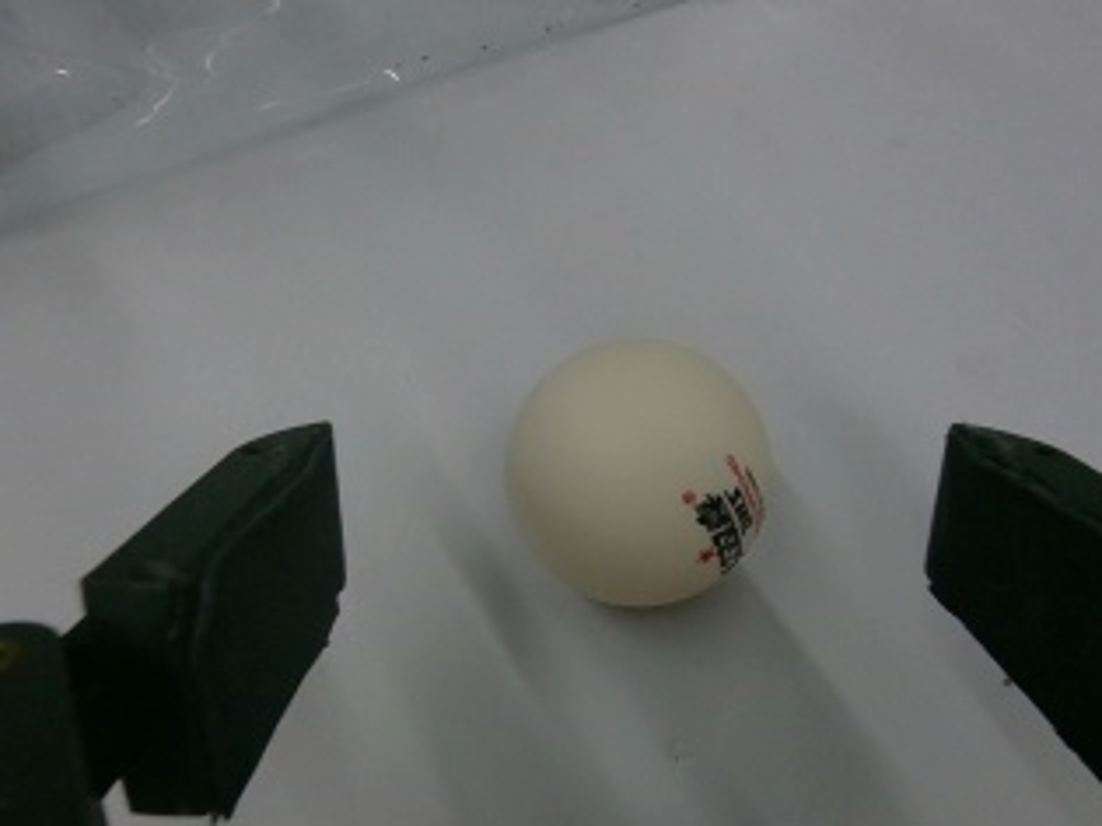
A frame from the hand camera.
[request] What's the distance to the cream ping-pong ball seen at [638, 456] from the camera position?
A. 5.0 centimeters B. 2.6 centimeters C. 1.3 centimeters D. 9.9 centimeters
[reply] D
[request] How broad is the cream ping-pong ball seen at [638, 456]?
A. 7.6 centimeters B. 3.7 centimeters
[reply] B
